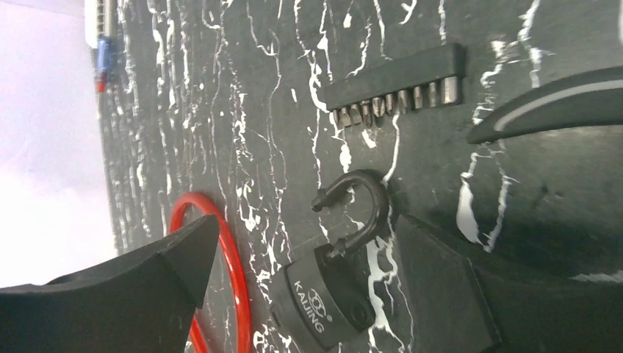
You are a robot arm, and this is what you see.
From the camera's view, the space between the black KAIJING padlock seen at column 331, row 290 and the black tool handle seen at column 557, row 102 lies on which side of the black KAIJING padlock seen at column 331, row 290, right or left? Answer: Right
To give the black tool handle seen at column 557, row 102 more sideways clearance from the black KAIJING padlock seen at column 331, row 290, which way should the black tool handle seen at column 557, row 102 be slid in the image, left or right? Answer: Right
Is it correct to say that the black KAIJING padlock seen at column 331, row 290 sits nearer to the camera than the black tool handle seen at column 557, row 102? Answer: No
With fake shallow focus locked on the nearest part of the scene, which of the black tool handle seen at column 557, row 102 or the black KAIJING padlock seen at column 331, row 290 would look crisper? Answer: The black tool handle
